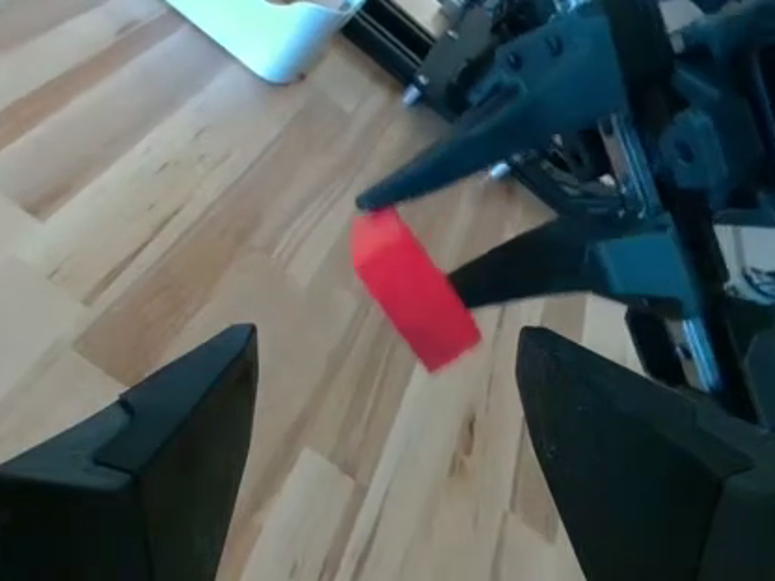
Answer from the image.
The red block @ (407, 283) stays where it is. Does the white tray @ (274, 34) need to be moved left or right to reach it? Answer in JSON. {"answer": "right"}
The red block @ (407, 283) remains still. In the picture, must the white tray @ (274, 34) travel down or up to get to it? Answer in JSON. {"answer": "down"}
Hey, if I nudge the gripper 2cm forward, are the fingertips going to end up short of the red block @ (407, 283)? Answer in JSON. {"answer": true}
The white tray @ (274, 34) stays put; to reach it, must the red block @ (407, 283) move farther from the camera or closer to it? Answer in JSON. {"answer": "farther"}
